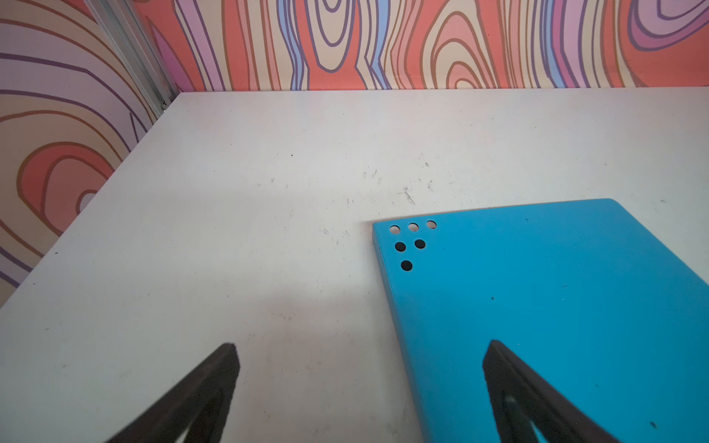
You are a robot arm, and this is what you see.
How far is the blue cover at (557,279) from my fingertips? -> 0.164 m
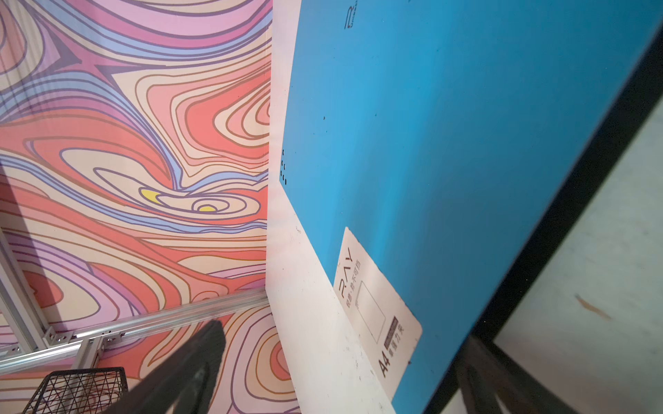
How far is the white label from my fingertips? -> 0.048 m
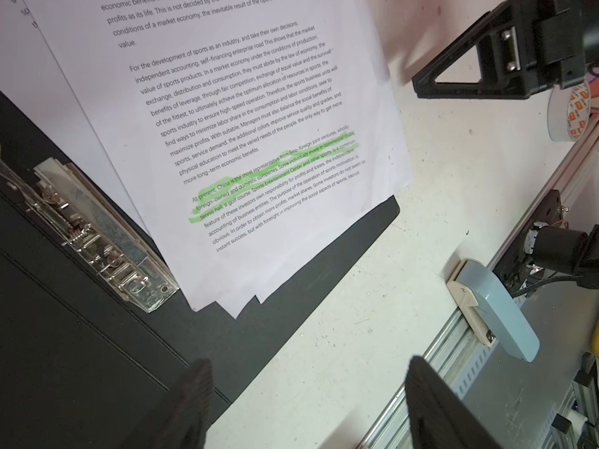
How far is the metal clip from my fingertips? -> 0.152 m
